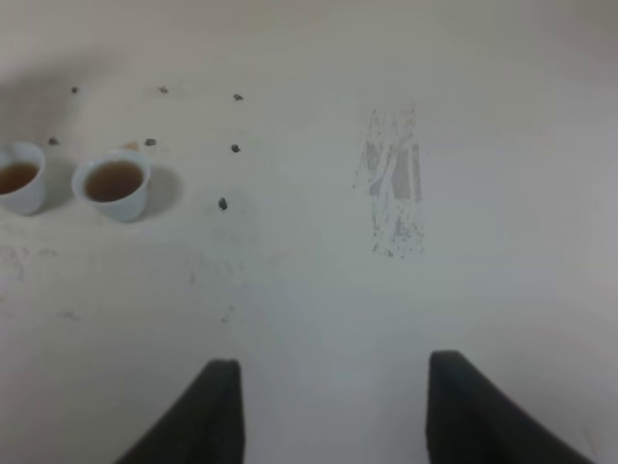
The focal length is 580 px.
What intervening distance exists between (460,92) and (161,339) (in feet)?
1.173

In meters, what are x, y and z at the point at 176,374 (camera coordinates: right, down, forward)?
(-0.087, 0.092, 0.389)

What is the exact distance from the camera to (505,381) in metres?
0.377

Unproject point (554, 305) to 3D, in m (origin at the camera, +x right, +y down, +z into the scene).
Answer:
(0.173, 0.049, 0.409)

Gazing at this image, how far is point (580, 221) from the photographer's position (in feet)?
1.492

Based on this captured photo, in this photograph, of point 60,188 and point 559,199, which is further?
point 60,188

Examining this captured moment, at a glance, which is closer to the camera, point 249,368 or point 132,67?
point 249,368

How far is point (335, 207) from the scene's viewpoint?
475 mm

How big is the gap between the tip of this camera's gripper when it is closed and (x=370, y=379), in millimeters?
271

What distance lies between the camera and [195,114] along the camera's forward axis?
21.83 inches

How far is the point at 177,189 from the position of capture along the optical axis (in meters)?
0.494

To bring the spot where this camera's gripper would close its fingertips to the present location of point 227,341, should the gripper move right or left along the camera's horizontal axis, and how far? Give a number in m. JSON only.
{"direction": "left", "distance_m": 0.060}

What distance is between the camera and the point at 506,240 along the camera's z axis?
17.59 inches

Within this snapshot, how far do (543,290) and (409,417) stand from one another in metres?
0.138

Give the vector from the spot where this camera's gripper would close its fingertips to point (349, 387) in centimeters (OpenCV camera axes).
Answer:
(2.2, 6.7, 25.8)

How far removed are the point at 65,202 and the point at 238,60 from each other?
23.3 cm

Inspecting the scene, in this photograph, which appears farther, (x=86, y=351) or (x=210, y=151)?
(x=210, y=151)

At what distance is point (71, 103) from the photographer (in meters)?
0.571

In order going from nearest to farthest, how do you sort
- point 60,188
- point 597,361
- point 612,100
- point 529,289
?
point 597,361, point 529,289, point 60,188, point 612,100

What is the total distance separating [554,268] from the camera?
0.429 m

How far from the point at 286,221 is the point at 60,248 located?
178mm

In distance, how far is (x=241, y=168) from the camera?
0.507 meters

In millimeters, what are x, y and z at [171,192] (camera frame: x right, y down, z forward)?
(-115, -36, 492)

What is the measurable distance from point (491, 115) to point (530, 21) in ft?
0.539

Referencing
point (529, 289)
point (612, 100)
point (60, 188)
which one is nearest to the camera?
point (529, 289)

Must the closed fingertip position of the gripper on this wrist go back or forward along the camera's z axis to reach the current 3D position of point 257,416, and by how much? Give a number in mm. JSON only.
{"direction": "forward", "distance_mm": 249}

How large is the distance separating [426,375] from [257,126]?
0.916 feet
